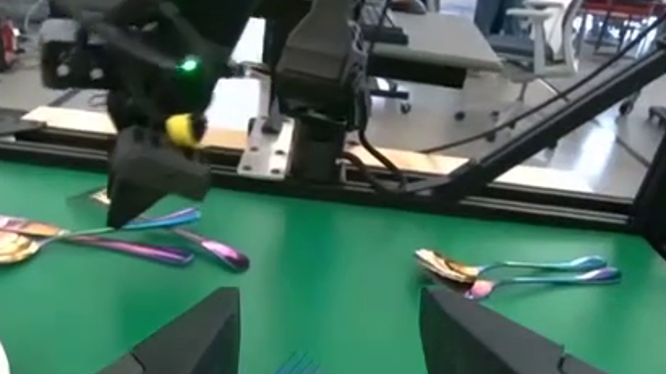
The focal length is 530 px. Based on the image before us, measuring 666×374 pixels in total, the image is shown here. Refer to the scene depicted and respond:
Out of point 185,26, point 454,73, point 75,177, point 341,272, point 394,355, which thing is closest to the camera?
point 185,26

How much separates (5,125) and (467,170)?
0.523m

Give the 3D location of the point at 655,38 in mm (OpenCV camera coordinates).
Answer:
(296, -136, 514)

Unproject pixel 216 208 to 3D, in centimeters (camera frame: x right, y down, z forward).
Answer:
(-11.8, 2.2, 52.1)

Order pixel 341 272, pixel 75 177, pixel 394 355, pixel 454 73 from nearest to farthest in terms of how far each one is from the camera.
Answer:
pixel 394 355 → pixel 341 272 → pixel 75 177 → pixel 454 73

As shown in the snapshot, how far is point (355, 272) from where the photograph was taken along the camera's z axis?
454 mm

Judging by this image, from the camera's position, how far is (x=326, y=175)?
56.7cm

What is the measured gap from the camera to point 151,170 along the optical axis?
0.954 feet

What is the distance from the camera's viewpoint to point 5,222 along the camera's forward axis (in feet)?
1.427

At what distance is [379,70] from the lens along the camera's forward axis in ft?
3.523

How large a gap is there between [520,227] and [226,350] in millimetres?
531

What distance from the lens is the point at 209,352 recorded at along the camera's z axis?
0.233 feet

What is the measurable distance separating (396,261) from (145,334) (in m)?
0.229

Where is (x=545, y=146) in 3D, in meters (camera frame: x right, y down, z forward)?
(0.211, -0.039, 0.544)

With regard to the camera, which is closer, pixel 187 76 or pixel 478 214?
pixel 187 76

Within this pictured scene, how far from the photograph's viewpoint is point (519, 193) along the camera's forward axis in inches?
23.88

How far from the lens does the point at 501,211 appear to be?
1.879 ft

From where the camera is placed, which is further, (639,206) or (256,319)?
(639,206)

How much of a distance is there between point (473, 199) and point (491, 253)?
83mm

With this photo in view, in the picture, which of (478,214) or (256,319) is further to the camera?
(478,214)

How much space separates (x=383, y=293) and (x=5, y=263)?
0.306 meters

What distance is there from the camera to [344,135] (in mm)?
559

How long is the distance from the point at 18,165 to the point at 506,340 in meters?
0.593
